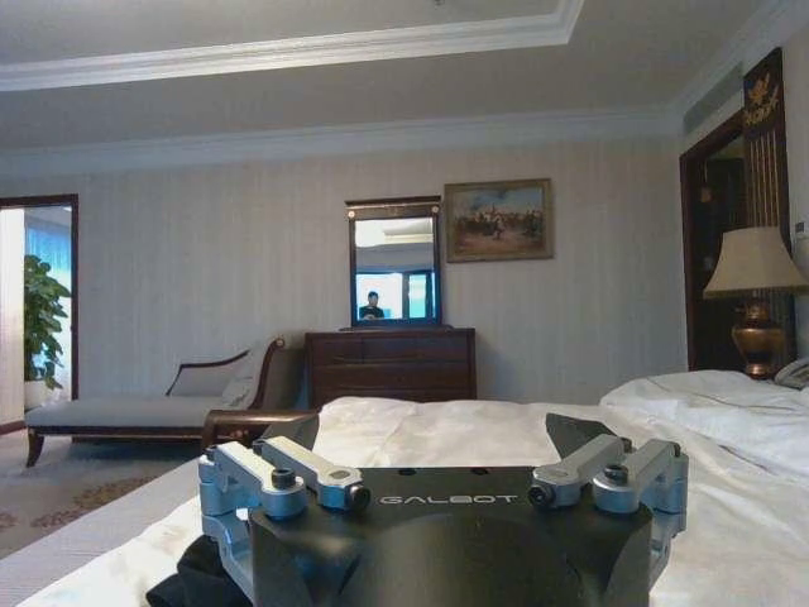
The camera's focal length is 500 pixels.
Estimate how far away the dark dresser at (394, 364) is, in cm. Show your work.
Physical size ≈ 111.2 cm
Opposite edges: (309, 369), (475, 361)
Size in the image = √((475 - 309)² + (369 - 361)²) = 166 px
Distance from the camera = focal length × physical size / size in the image = 500 × 111.2 / 166 = 334.9 cm
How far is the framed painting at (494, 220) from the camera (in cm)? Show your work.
Physical size ≈ 79.0 cm
Opposite edges: (445, 223), (551, 218)
Size in the image = √((551 - 445)² + (223 - 218)²) = 106 px
Distance from the camera = focal length × physical size / size in the image = 500 × 79.0 / 106 = 372.6 cm
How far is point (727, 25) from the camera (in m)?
2.69
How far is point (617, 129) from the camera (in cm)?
368.1
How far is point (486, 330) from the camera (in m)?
3.73
